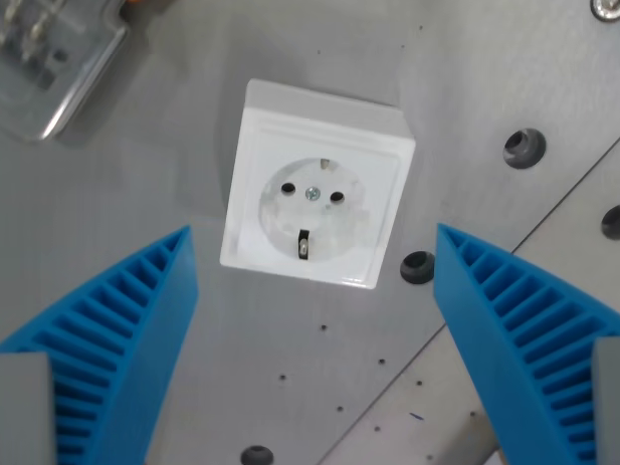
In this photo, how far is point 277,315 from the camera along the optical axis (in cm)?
29.2

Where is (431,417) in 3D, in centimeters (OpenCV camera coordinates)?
(6.4, 9.8, 32.2)

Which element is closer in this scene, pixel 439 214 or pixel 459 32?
pixel 459 32

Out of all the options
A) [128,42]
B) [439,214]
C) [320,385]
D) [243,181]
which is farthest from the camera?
[320,385]

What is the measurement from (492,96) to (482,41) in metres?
0.023

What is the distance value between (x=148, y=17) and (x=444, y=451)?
0.262 m

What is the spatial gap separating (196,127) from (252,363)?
0.122 m

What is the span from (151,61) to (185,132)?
3.0 cm

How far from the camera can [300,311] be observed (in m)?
0.292

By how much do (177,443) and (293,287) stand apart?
112mm

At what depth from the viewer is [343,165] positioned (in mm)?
208

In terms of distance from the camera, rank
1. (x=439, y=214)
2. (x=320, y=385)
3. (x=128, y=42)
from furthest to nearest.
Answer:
(x=320, y=385)
(x=439, y=214)
(x=128, y=42)

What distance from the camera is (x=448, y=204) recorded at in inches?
10.69

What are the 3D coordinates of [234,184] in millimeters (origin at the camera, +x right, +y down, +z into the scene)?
(-27, -17, 214)

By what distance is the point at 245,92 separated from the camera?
0.247 meters

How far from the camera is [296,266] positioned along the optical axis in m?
0.224

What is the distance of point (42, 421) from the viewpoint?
3.36 inches

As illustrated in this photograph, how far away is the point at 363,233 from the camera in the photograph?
8.68 inches

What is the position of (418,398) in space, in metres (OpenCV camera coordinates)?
(0.057, 0.086, 0.317)

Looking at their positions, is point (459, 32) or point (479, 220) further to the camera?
point (479, 220)

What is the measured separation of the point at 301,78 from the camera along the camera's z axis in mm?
245

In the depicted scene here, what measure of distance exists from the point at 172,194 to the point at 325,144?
0.287 feet
